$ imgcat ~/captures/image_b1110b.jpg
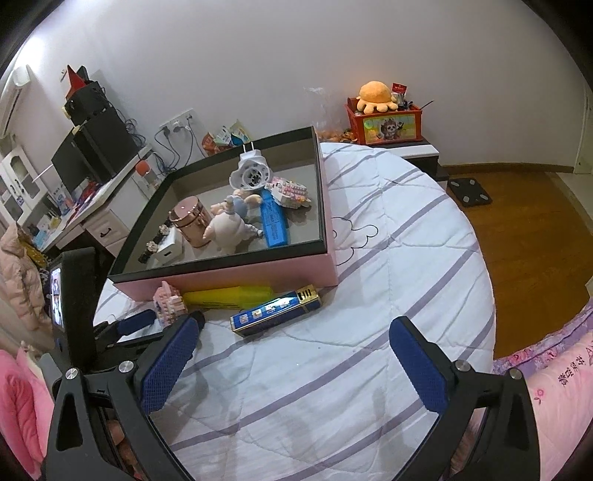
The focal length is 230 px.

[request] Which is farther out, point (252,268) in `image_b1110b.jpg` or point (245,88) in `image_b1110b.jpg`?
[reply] point (245,88) in `image_b1110b.jpg`
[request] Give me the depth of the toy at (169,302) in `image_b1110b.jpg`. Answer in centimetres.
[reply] about 19.3 cm
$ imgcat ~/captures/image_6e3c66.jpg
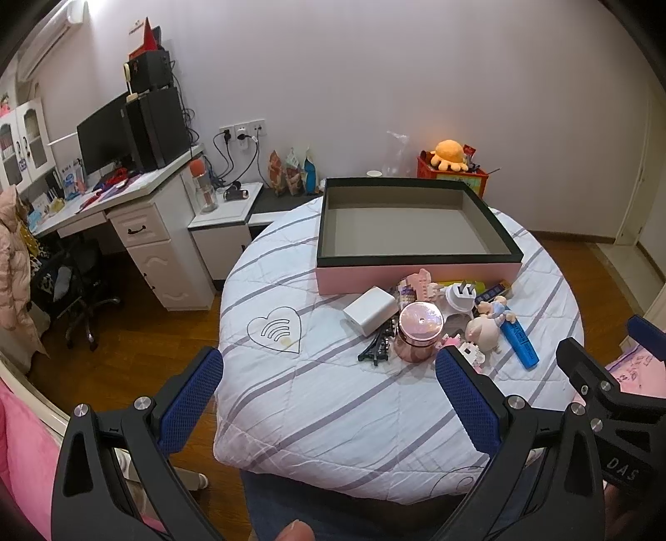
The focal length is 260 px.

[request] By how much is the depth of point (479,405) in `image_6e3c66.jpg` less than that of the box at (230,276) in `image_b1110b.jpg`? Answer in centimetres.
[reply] 13.0 cm
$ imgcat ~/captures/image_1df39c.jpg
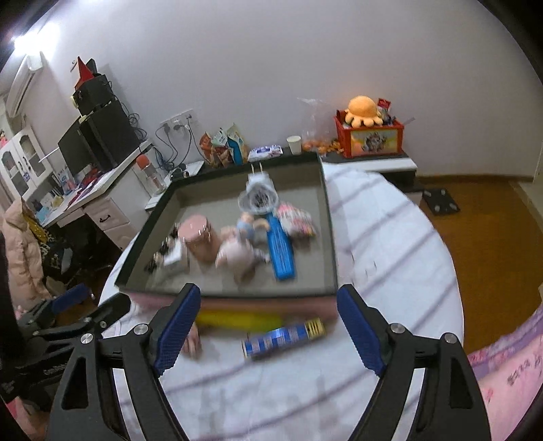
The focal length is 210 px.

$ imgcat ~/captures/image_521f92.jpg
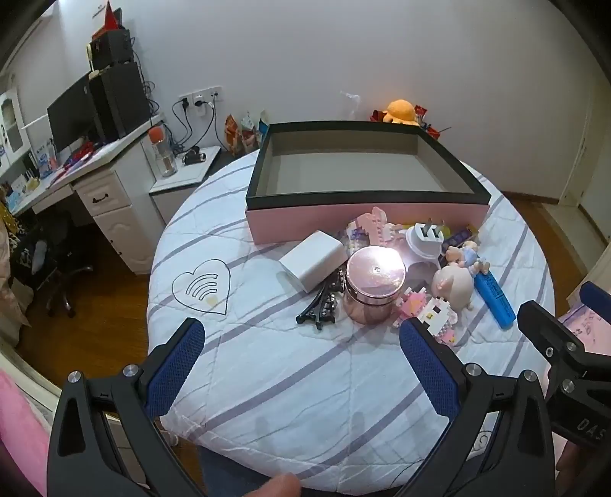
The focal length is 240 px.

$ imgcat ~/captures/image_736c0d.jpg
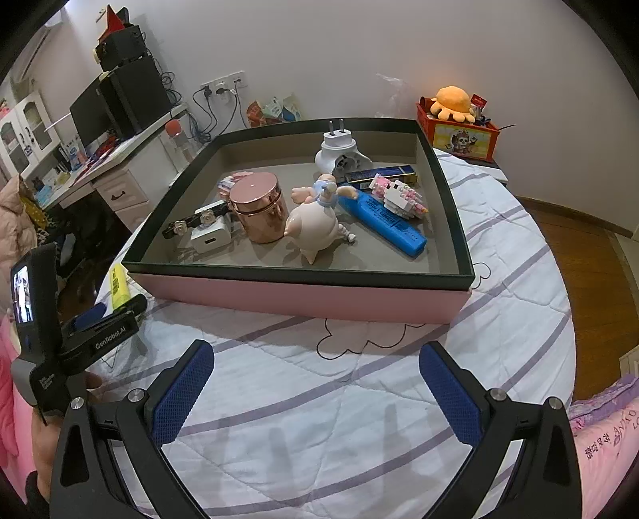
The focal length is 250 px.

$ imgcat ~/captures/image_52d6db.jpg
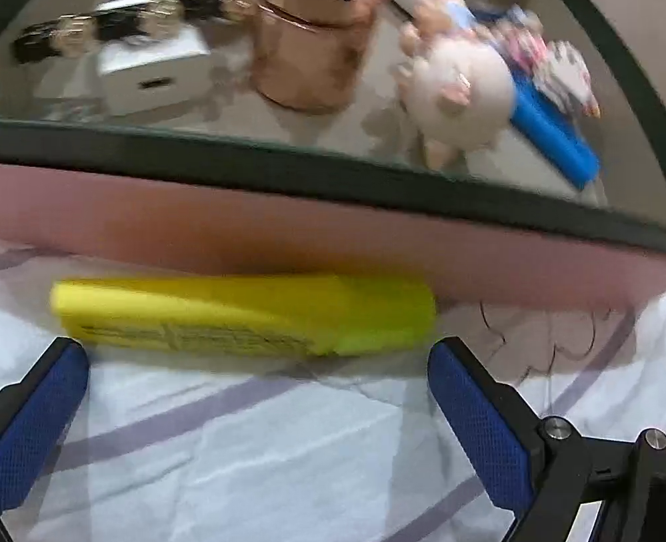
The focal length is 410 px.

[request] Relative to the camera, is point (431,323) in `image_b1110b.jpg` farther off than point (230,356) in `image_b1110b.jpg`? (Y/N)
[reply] N
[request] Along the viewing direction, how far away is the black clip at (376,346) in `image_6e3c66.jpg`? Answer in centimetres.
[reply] about 25.9 cm
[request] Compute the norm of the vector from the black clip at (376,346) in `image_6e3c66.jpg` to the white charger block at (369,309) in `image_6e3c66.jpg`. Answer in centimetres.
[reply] about 4.0 cm
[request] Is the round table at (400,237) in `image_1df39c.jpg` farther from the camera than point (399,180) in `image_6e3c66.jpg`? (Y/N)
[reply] N
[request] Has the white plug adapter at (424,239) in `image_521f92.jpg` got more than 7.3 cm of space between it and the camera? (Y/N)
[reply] Y
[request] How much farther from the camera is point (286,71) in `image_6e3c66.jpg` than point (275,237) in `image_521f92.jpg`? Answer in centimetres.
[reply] 67.1 cm
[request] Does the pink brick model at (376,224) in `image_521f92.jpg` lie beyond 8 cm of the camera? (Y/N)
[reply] Y
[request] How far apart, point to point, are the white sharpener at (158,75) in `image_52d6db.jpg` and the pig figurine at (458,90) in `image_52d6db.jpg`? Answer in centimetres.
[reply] about 10.1 cm
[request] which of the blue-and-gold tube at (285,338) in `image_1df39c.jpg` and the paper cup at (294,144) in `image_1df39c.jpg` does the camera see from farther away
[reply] the paper cup
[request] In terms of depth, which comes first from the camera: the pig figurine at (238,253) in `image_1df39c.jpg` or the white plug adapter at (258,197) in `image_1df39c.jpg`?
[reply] the pig figurine
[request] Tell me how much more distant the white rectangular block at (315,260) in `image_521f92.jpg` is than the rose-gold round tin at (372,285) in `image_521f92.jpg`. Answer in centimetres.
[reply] about 4.2 cm
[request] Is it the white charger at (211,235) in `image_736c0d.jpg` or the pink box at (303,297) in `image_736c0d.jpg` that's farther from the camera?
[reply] the white charger
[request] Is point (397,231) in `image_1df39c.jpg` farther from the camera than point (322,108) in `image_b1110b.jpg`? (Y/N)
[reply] N
